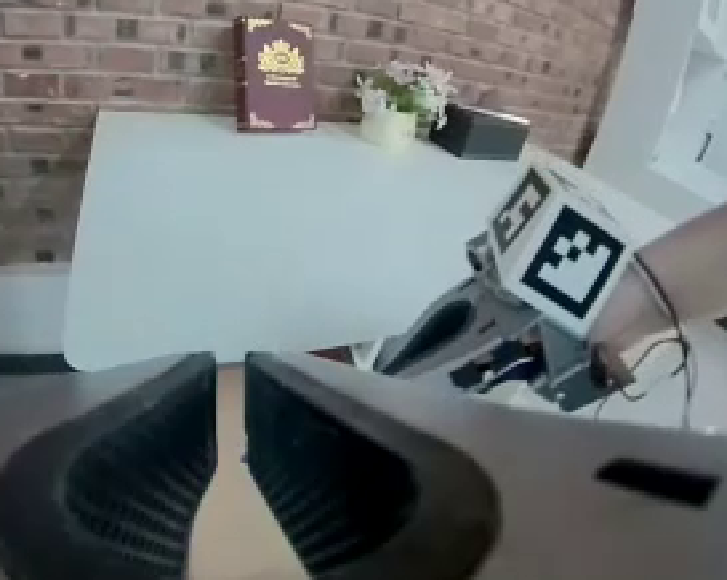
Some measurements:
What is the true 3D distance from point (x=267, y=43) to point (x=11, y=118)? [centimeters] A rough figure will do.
Approximately 54 cm
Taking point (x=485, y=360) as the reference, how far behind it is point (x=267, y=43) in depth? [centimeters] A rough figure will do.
Approximately 35 cm
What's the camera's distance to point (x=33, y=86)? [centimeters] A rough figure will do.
Approximately 50 cm
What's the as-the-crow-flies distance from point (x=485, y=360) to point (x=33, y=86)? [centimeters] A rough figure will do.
Approximately 81 cm
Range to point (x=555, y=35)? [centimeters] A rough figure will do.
Approximately 116 cm
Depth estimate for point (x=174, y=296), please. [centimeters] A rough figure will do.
Approximately 34 cm
